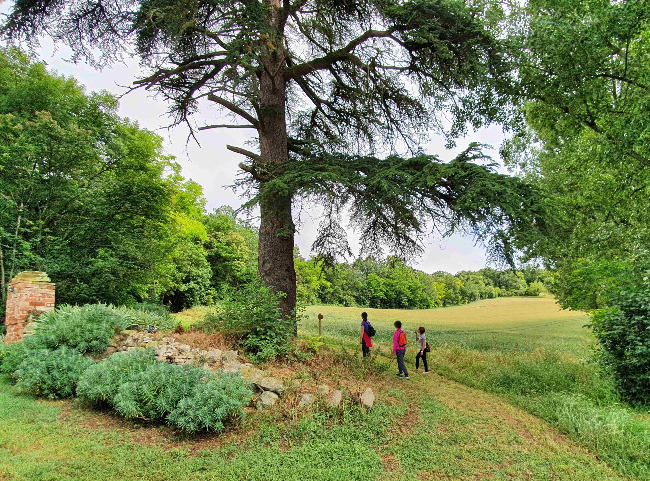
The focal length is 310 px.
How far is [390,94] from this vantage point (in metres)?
9.23

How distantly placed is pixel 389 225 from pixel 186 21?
6796 mm

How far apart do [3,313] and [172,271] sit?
8.16 meters

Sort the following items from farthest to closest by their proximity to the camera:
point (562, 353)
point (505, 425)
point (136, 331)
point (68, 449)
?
1. point (562, 353)
2. point (136, 331)
3. point (505, 425)
4. point (68, 449)

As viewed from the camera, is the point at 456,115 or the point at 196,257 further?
the point at 196,257

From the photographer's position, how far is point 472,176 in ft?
19.2

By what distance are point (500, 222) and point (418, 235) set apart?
8.36 ft

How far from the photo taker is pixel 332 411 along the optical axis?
4.75 meters

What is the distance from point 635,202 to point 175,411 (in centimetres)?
1329

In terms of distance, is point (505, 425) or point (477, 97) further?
point (477, 97)

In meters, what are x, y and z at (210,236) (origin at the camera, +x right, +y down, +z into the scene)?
(-10.96, -0.34, 29.97)

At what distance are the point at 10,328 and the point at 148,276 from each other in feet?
17.3

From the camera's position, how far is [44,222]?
10.2 metres

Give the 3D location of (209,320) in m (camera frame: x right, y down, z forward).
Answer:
(-2.74, 1.90, 7.44)

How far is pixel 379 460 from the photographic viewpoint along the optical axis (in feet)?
12.3

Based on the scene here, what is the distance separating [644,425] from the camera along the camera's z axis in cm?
447

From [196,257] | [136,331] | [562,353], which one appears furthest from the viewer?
[196,257]

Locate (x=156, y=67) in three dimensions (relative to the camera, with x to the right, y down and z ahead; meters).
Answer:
(-4.09, -4.21, 7.64)

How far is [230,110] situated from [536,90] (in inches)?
308

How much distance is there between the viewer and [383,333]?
1716 centimetres

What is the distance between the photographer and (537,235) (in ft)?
16.5

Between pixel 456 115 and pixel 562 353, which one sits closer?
pixel 456 115

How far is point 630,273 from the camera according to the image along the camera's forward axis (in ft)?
23.6
